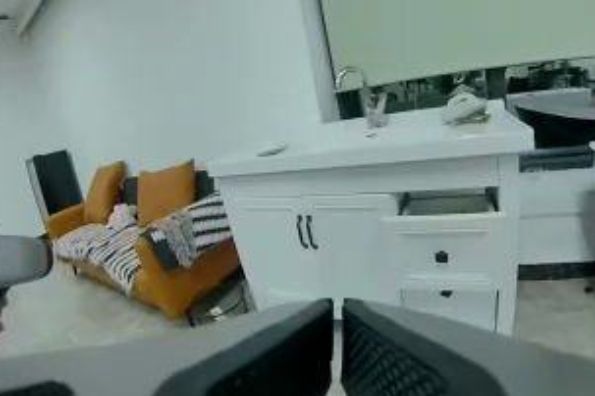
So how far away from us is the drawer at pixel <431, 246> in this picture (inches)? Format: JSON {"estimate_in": 27.6}
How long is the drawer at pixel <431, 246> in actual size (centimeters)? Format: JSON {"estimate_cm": 28.7}
